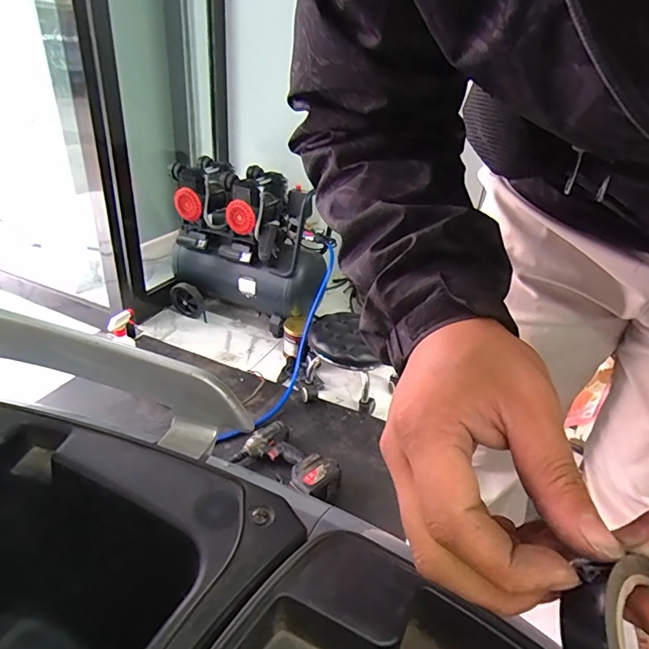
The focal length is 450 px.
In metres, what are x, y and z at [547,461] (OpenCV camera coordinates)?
(0.093, 0.057, 0.187)

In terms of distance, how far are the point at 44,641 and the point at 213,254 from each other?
53.25 inches

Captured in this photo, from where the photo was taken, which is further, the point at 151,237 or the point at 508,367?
the point at 151,237

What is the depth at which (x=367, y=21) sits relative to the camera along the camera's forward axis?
268 mm

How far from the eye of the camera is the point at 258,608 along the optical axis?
0.209 m

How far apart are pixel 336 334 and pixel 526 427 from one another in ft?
3.757

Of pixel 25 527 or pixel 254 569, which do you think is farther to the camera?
pixel 25 527

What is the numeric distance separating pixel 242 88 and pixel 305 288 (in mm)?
883

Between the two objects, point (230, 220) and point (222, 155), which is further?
point (222, 155)

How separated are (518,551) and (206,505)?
160mm

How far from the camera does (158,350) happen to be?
147.8cm

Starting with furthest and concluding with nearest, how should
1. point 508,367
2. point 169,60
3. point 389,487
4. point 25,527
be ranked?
point 169,60, point 389,487, point 25,527, point 508,367

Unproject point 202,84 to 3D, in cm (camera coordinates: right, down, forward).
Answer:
(-49.0, -96.0, 179.8)

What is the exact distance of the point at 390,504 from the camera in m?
1.120

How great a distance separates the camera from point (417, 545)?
0.612 feet

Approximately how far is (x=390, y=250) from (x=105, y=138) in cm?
137.9

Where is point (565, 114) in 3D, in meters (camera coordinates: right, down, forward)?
(0.127, -0.111, 0.237)

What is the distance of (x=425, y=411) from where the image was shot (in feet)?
0.636

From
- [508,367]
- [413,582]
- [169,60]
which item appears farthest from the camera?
[169,60]

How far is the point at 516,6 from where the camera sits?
200 mm

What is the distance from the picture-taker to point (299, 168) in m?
1.991

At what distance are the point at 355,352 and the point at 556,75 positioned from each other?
1082 millimetres

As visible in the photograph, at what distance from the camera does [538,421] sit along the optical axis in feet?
0.639
